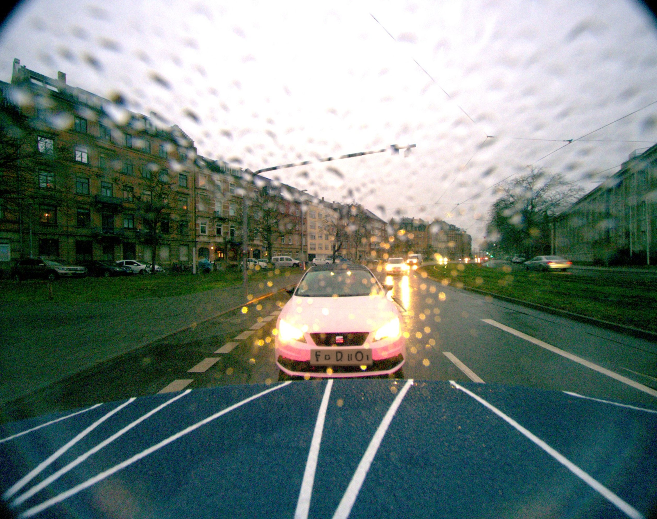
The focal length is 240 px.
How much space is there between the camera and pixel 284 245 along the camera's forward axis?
51.7 meters

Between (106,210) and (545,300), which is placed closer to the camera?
(545,300)

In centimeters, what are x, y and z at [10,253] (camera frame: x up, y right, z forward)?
(59, -3004, 2279)

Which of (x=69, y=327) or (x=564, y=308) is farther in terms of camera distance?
(x=564, y=308)

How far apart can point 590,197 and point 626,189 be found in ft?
48.0

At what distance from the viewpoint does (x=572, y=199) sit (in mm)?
38785

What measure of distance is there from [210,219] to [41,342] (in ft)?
121

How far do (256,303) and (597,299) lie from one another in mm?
12361

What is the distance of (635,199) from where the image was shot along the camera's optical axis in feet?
92.0

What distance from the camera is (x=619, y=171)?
101 ft

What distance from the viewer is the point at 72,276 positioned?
16.5 meters

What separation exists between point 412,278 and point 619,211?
3865 cm

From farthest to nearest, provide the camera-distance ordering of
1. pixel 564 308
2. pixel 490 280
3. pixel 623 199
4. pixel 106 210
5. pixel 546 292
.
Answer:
1. pixel 623 199
2. pixel 106 210
3. pixel 490 280
4. pixel 546 292
5. pixel 564 308

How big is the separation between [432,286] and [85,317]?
14.0m

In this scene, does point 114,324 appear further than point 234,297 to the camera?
No

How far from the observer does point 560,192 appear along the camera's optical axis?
38158 mm

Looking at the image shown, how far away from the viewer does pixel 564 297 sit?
8151mm

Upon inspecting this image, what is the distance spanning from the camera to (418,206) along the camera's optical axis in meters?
20.3

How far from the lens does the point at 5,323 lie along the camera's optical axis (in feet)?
20.2

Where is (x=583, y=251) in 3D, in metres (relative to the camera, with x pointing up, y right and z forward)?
(1.52, 49.93, 45.70)

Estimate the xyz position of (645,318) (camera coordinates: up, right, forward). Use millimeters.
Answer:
(-1386, 7439, 5437)

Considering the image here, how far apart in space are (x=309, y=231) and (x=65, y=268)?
45237mm

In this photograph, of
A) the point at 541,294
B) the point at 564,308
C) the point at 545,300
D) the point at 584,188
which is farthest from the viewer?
the point at 584,188
